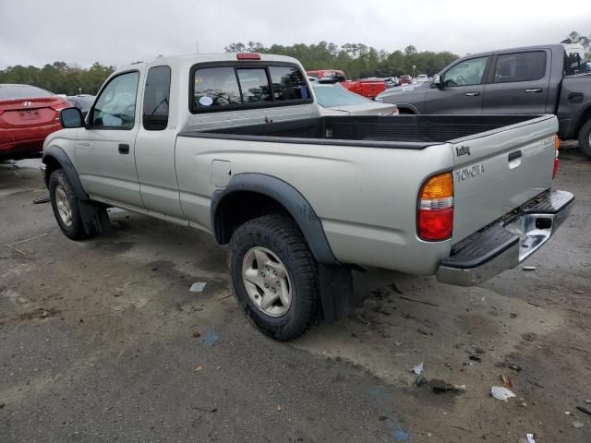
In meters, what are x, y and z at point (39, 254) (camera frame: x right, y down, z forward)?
(-2.76, 0.35, 5.24)

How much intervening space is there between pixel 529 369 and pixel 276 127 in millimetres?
2708

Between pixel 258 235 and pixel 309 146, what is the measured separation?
0.70 m

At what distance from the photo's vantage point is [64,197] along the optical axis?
548cm

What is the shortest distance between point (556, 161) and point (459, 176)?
150cm

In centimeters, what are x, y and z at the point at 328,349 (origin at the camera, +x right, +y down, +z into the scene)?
(21, 84, 318)

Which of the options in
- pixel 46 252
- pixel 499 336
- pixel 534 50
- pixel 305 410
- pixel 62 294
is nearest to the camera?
pixel 305 410

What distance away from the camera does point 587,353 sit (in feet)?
9.73

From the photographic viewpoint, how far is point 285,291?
3.16 metres

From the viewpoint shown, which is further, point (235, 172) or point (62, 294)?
point (62, 294)

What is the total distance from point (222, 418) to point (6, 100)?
7.95m

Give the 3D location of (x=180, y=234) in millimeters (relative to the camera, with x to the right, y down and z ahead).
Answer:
(-1335, 156, 5648)

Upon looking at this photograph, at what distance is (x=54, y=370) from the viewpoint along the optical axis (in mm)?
3088

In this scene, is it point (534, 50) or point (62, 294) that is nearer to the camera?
point (62, 294)

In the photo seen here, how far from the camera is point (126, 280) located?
14.6ft

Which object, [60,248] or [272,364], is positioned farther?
[60,248]

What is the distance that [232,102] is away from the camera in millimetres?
4094

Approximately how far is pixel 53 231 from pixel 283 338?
163 inches

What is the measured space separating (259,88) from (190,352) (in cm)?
234

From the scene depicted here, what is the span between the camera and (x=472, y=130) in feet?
12.4

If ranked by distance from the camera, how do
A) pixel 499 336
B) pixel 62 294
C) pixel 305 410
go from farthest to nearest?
1. pixel 62 294
2. pixel 499 336
3. pixel 305 410

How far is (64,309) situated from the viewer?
3908 mm

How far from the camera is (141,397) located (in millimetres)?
2787
